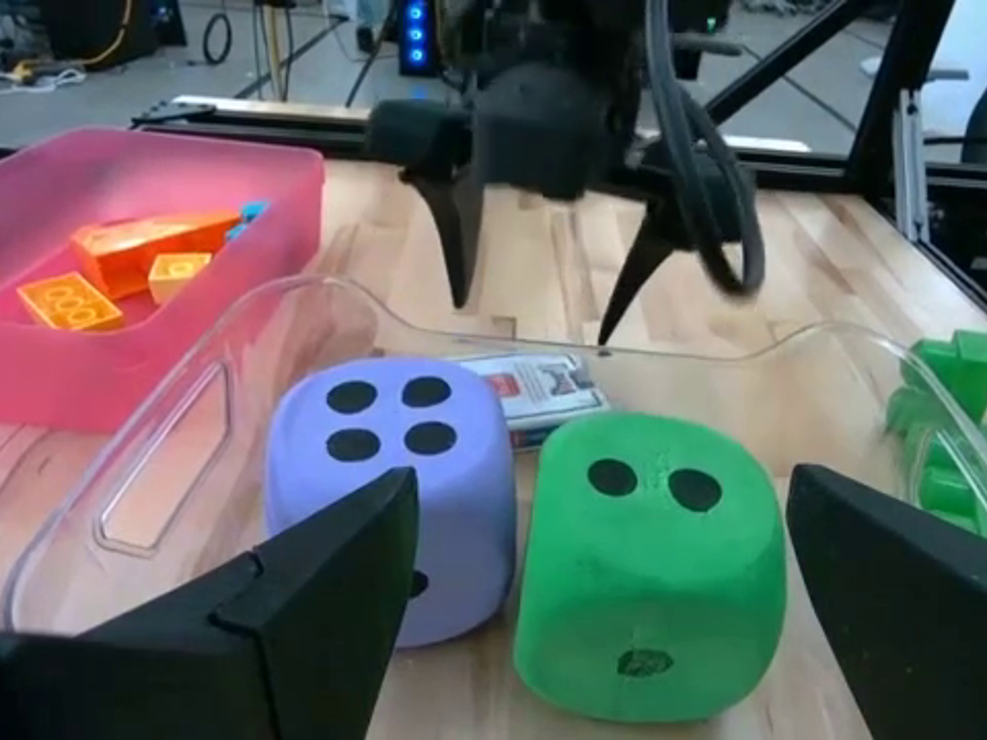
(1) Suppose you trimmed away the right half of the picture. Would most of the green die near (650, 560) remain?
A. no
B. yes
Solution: A.
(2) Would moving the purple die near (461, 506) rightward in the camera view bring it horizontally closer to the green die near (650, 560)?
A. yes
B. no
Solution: A.
